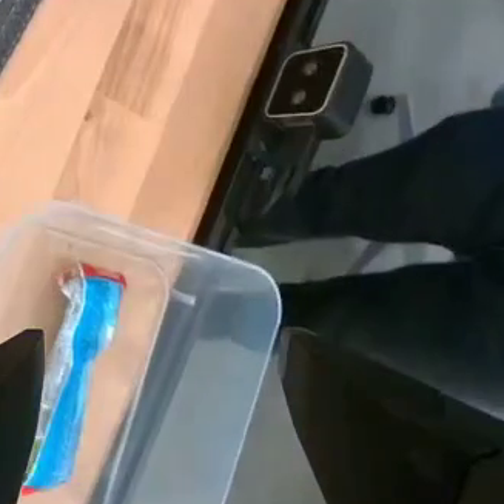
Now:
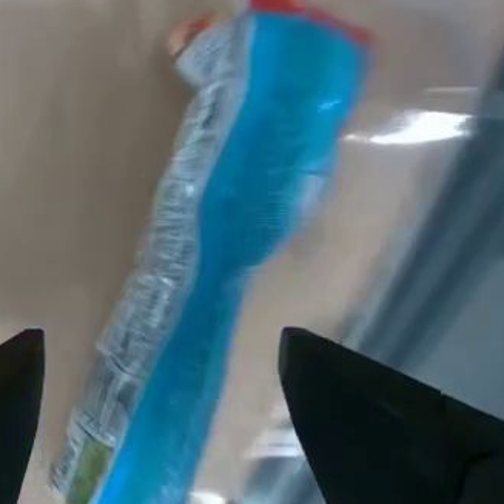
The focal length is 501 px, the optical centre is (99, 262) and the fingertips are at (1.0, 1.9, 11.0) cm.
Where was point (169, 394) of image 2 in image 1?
[64, 414]
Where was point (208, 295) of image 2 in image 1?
[77, 371]
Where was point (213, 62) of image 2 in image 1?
[74, 293]
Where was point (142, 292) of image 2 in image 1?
[53, 371]
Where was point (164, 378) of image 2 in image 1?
[63, 406]
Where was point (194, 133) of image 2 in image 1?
[66, 318]
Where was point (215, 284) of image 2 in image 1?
[79, 367]
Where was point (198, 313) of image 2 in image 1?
[73, 378]
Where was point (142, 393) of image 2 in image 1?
[54, 414]
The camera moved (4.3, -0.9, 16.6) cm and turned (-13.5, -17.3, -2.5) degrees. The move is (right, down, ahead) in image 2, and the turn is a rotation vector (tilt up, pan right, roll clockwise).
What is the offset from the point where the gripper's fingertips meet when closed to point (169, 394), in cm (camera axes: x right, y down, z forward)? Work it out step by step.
Same point in image 1: (64, 414)
Lens distortion: small
With the camera's turn undone = (64, 414) rotated by (13.5, 17.3, 2.5) degrees = (212, 294)
Shift in y = 294 - 394 = -100 px
Pixels from centre = 294 - 262 = 32 px
Depth = (focal length * move down - pixels from centre * move ahead) / shift = (501 * (-0.9) - 32 * 16.6) / (-100) = (-450.9 - 531.2) / (-100) = -982.1 / (-100) = 9.8 cm
Right of the camera = (x - centre x) * depth / focal length = (169 - 99) * 9.8 / 501 = 1.4 cm
Down from the camera = (y - centre y) * depth / focal length = (394 - 262) * 9.8 / 501 = 2.6 cm
Offset = (right, down, depth) - fingertips = (1.4, 2.6, 9.8) - (1.0, 1.9, 11.0) = (0.4, 0.7, -1.2) cm
Between the fingers? yes
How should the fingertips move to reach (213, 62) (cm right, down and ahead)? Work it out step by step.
Same point in image 1: (74, 293)
Lens distortion: small
With the camera's turn undone = (74, 293) rotated by (13.5, 17.3, 2.5) degrees = (231, 174)
Shift in y = 174 - 62 = 112 px
Pixels from centre = 174 - 262 = -88 px
Depth = (focal length * move down - pixels from centre * move ahead) / shift = (501 * (-0.9) - (-88) * 16.6) / 112 = (-450.9 - (-1460.8)) / 112 = 1009.9 / 112 = 9.0 cm
Right of the camera = (x - centre x) * depth / focal length = (213 - 99) * 9.0 / 501 = 2.0 cm
Down from the camera = (y - centre y) * depth / focal length = (62 - 262) * 9.0 / 501 = -3.6 cm
Offset = (right, down, depth) - fingertips = (2.0, -3.6, 9.0) - (1.0, 1.9, 11.0) = (1.0, -5.5, -2.0) cm
Between the fingers? no
